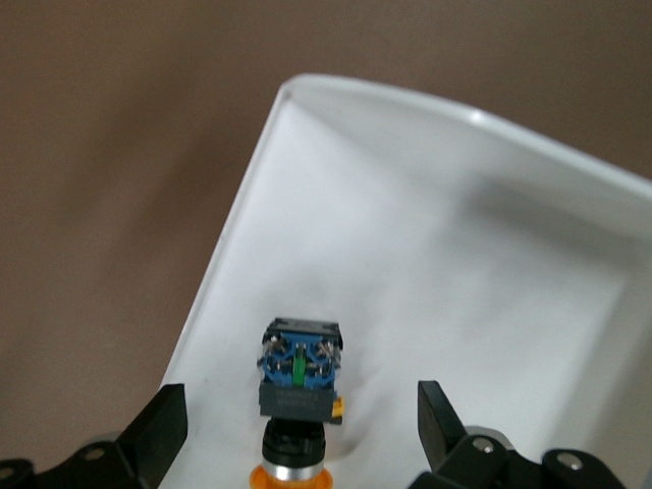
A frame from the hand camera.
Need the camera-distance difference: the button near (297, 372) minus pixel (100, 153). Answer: -21.8 cm.
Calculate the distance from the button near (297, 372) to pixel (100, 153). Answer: 34.8 cm.
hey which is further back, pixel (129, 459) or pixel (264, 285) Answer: Pixel (264, 285).
